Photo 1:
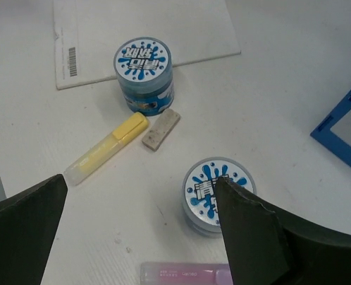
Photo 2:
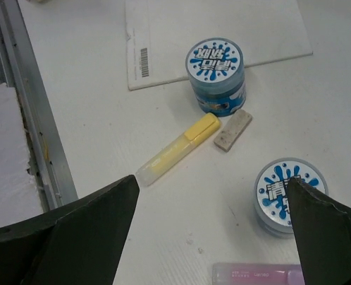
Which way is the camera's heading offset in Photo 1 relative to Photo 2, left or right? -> right
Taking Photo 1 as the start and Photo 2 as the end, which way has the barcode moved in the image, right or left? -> right
